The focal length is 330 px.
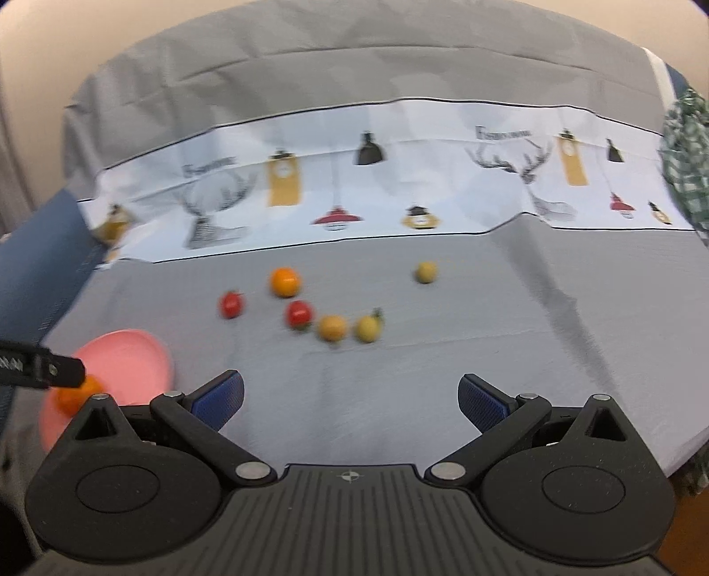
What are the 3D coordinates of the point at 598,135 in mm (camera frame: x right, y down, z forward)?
(582, -382, 549)

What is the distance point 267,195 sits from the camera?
60.4cm

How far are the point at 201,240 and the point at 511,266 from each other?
507mm

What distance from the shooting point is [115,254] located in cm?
54.9

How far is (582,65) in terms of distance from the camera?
1.668ft

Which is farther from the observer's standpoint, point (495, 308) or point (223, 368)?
point (495, 308)

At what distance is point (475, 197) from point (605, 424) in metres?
0.54

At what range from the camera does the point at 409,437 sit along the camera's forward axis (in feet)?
0.86

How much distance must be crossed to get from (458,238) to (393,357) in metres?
0.24

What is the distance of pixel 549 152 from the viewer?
54.7 centimetres

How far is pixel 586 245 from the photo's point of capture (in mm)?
435

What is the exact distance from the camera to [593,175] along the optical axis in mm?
546

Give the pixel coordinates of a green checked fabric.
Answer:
(691, 146)

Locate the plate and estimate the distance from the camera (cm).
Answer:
(129,359), 33.5 cm

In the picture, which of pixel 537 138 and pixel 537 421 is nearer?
pixel 537 421

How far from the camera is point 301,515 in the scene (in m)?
0.05

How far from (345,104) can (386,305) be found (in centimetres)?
41.6

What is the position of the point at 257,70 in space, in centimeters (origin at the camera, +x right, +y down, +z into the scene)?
(-18.0, -43.2, 50.4)

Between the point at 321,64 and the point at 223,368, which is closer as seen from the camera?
the point at 223,368

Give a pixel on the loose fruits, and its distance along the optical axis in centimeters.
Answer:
(333,328), 34.8 centimeters
